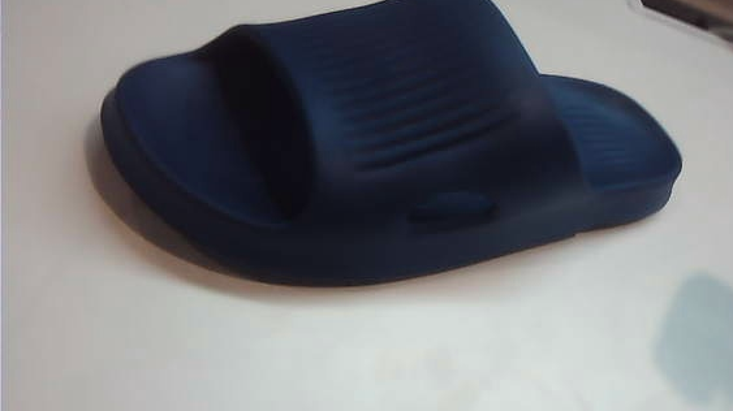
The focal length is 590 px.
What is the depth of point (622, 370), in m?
0.25
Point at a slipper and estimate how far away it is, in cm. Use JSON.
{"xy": [391, 135], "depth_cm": 20.2}
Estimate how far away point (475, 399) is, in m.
0.21
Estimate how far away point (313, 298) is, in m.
0.21
